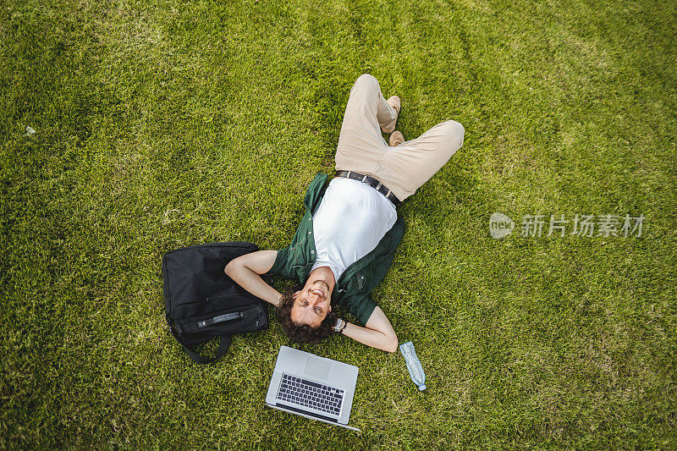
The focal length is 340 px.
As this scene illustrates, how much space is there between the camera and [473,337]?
12.2ft

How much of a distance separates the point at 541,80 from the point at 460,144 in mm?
1964

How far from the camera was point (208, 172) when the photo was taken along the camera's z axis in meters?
3.82

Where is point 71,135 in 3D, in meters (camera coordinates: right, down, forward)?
(-2.90, -0.97, 3.71)

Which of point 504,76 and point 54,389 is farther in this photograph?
point 504,76

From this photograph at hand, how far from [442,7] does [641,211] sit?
11.9ft

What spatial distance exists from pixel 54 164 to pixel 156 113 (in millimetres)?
1153

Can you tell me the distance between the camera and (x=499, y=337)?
374cm

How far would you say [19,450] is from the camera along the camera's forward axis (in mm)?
3000

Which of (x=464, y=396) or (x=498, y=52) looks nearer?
(x=464, y=396)

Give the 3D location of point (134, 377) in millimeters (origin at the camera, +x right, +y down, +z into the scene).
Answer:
(-1971, 1469, 3293)

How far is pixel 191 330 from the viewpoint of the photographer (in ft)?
10.5

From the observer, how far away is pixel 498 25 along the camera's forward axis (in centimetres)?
461

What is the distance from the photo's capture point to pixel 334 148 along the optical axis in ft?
13.4

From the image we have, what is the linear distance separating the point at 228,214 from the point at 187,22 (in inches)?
96.0

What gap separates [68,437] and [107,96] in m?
3.46

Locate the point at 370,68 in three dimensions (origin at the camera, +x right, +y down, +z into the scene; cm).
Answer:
(40, -198, 430)

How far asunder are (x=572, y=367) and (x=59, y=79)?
6484 mm

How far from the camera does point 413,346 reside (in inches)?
142

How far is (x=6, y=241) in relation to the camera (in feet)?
11.1
